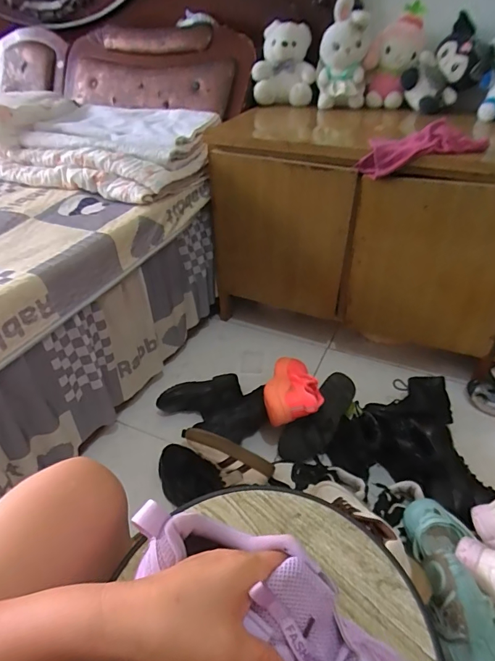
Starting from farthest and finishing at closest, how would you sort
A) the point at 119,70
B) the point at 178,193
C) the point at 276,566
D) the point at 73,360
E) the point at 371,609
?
the point at 119,70 → the point at 178,193 → the point at 73,360 → the point at 371,609 → the point at 276,566

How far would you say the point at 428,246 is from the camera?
909 millimetres

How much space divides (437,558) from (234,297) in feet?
2.80

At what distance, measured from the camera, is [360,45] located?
41.87 inches

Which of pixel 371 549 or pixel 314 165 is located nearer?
pixel 371 549

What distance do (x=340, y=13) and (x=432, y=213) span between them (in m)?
0.59

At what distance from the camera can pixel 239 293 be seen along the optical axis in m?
1.26

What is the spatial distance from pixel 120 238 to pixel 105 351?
0.802 ft

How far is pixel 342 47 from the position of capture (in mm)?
1054

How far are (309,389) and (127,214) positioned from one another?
0.55m

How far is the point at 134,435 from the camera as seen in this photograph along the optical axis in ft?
3.24

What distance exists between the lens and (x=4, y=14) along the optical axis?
1.34 meters

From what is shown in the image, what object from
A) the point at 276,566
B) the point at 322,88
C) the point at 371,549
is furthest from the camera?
the point at 322,88

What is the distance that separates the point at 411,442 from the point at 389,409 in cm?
13.7

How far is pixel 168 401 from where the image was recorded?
99.1cm

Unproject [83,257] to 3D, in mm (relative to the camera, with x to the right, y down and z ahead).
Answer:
(-316, -141, 797)

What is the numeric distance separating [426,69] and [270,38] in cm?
42.2

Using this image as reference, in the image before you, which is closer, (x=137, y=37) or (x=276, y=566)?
(x=276, y=566)

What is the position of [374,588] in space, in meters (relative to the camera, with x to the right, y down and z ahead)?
(0.111, 0.225, 0.362)

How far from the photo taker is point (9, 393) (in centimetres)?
70.8

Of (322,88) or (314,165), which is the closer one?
(314,165)

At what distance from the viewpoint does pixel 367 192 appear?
90.2 centimetres

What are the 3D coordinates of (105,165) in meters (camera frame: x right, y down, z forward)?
(-0.330, -0.384, 0.966)
